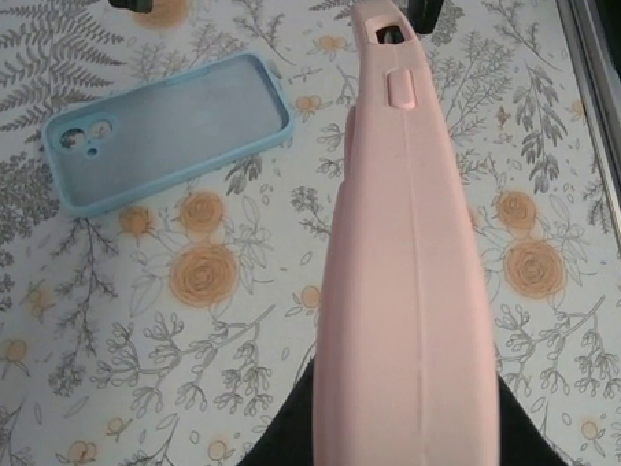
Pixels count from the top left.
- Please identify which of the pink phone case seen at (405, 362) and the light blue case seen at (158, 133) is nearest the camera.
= pink phone case
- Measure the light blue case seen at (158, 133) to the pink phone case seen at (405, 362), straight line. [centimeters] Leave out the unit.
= 37.3
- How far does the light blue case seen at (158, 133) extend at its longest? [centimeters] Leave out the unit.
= 15.3
